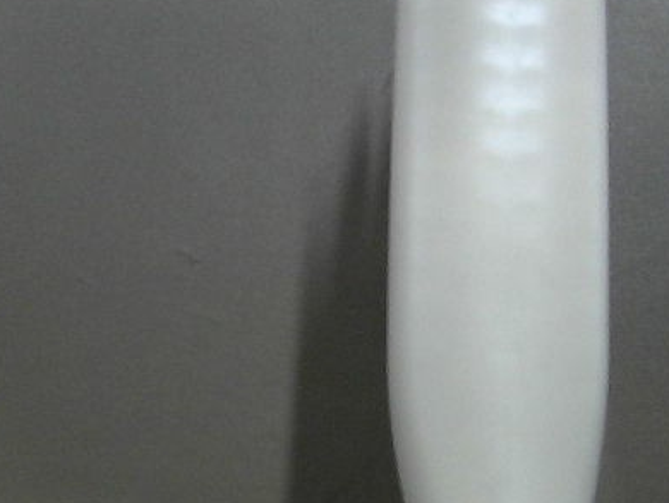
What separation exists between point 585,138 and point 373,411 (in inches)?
5.08

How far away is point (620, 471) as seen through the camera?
0.231 metres

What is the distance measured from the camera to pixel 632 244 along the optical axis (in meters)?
0.242

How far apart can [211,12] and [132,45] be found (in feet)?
0.090

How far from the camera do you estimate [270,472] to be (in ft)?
0.791

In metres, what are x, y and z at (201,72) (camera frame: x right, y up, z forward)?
(-0.042, 0.057, 0.264)

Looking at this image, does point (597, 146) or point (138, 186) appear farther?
point (138, 186)

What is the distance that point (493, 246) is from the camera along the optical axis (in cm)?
13.0

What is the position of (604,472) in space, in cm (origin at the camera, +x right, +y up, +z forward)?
(8.2, -6.7, 23.1)

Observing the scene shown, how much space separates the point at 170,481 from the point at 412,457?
0.135m

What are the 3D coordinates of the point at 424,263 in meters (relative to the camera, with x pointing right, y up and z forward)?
(0.015, -0.002, 0.134)

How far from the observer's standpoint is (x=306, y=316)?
248 millimetres

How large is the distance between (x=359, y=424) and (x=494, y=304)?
0.402 ft

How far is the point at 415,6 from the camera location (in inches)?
5.71

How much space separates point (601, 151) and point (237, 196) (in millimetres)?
141

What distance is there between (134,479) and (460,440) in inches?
5.87

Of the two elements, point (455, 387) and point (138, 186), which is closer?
point (455, 387)

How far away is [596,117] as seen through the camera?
5.48 inches

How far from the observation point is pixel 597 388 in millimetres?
131

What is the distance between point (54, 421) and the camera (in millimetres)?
250

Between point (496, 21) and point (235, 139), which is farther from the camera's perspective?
point (235, 139)
